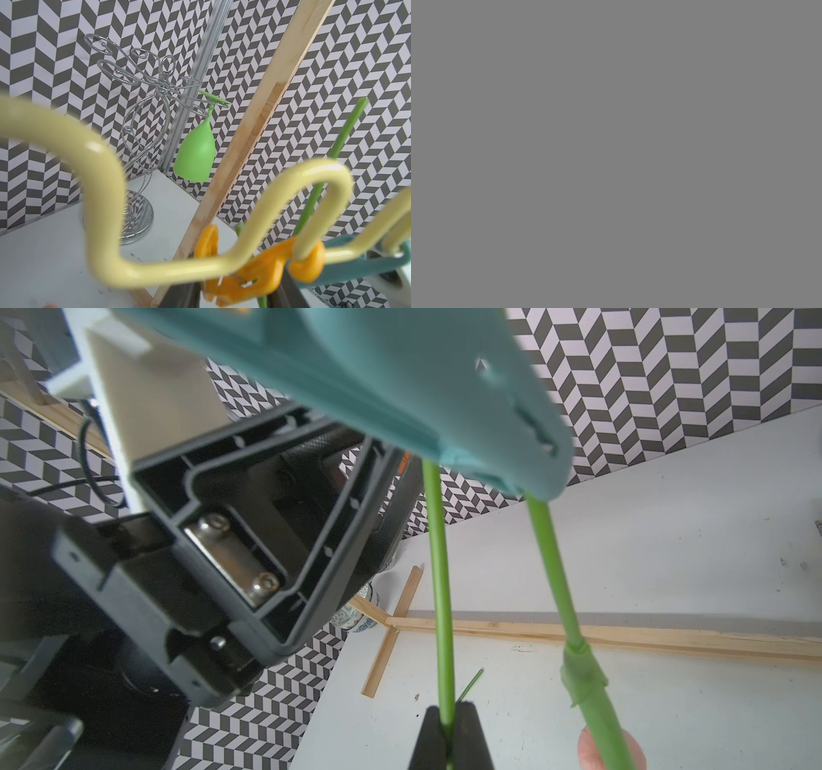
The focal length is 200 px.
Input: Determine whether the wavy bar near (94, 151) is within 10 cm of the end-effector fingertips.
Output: yep
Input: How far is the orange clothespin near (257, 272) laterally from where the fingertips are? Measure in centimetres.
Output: right by 1.3 cm
